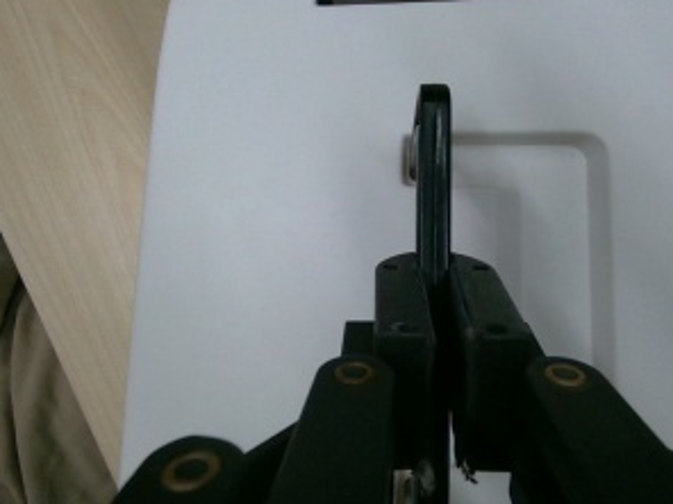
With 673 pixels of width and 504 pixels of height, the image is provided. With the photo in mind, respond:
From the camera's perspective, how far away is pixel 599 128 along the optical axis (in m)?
0.12

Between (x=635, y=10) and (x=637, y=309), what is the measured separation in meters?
0.08

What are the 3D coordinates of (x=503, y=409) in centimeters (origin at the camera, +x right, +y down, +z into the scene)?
(2.5, 2.3, 7.1)

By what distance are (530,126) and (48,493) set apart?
0.36m

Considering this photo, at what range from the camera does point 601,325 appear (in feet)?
0.39

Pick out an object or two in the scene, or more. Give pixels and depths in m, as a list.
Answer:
- lid (262, 210): 0.144 m
- thin handle (433, 155): 0.092 m

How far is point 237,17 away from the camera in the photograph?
156 mm

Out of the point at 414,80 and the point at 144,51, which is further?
the point at 144,51

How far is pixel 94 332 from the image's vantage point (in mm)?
248

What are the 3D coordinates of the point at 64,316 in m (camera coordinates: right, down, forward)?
(-0.131, 0.032, 0.252)

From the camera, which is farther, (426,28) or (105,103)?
(105,103)

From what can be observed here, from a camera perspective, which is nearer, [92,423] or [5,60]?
[92,423]

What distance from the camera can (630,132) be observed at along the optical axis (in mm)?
122

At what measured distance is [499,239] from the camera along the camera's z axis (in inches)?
5.07

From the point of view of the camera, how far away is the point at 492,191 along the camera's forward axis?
0.13 meters

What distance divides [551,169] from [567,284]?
0.03 m

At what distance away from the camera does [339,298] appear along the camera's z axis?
0.14 meters

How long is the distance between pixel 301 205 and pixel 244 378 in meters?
0.05
